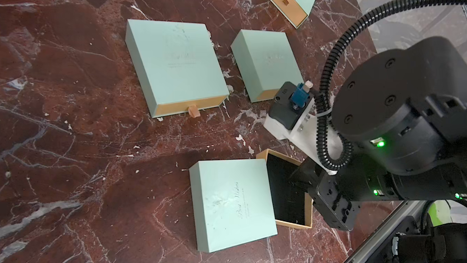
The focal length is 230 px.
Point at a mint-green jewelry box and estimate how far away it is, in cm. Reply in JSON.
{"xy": [233, 208], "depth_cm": 26.8}
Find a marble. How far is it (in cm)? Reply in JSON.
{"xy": [62, 208], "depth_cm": 21.3}
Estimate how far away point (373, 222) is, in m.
0.47
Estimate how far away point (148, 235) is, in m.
0.25
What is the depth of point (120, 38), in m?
0.27
